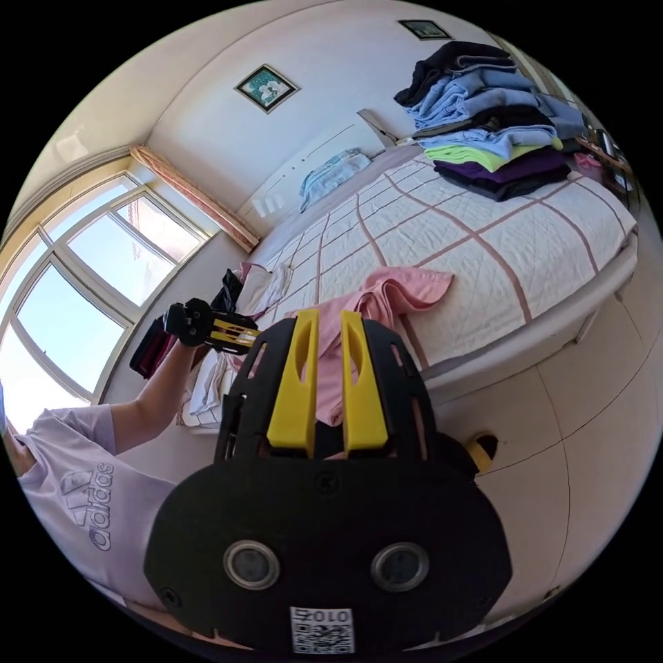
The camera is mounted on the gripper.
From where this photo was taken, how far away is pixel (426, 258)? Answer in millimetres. 319
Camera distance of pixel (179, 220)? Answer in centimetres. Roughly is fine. 166
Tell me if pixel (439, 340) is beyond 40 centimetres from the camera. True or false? false
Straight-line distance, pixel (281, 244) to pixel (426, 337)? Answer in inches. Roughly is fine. 53
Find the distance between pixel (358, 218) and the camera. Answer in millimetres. 636
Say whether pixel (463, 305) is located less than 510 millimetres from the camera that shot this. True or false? true
